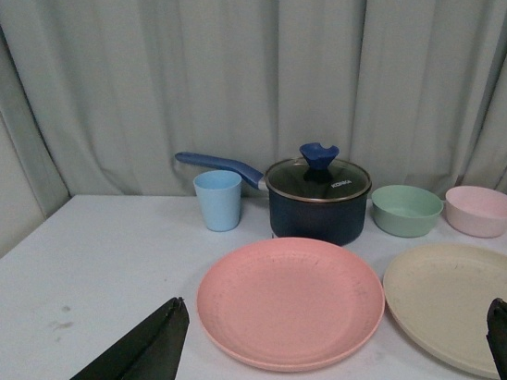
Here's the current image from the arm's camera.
In this camera frame, the fingers aim at the beige plate at [473, 301] once they move down.
Lining up the fingers on the pink plate at [290, 301] means moving them 16 millimetres left and 251 millimetres down.
The lateral correction needed for the beige plate at [473, 301] is to the right.
From the lens, the beige plate at [473, 301] is about 470 millimetres away.
The approach-axis offset between the TCP and the pink plate at [290, 301] is 279 millimetres.
